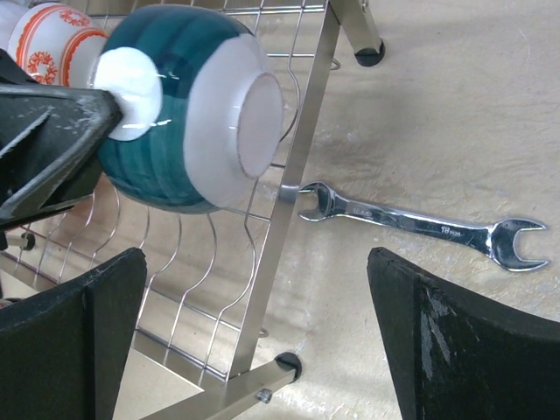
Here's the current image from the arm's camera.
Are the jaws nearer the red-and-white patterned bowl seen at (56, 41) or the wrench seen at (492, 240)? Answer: the wrench
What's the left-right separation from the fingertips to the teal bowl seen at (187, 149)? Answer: 31 millimeters left
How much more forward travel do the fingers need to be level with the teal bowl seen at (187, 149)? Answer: 48 millimeters
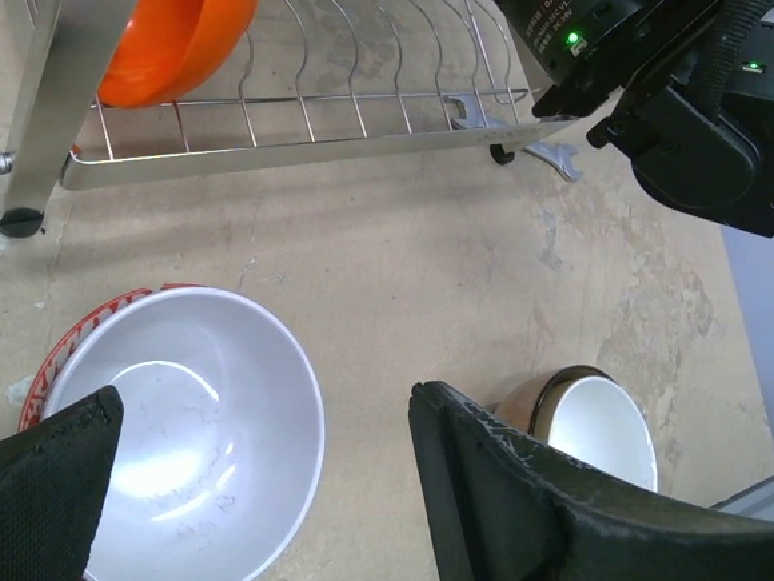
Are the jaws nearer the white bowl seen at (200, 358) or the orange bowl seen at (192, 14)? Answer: the white bowl
